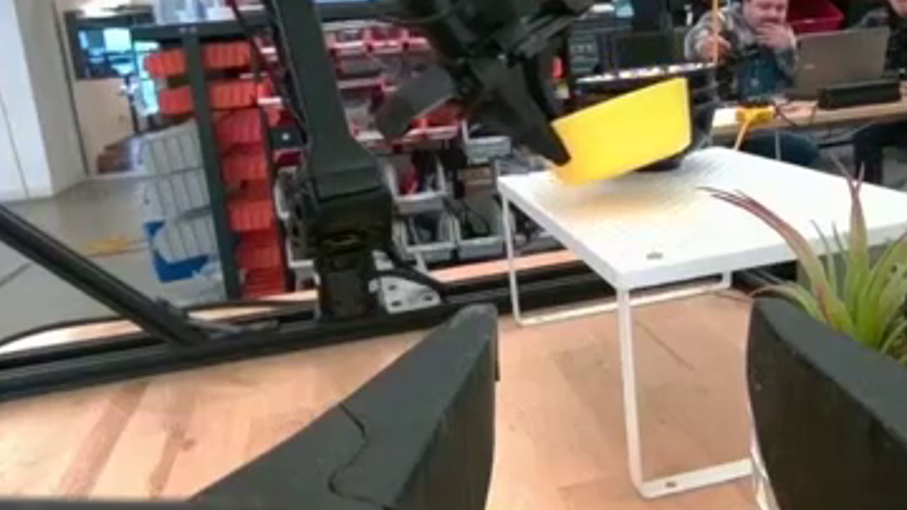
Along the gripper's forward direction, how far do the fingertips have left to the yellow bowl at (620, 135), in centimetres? It's 42.2 cm.
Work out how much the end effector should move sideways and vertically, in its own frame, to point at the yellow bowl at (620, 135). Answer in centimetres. The gripper should go 4.3 cm right and 9.7 cm down.
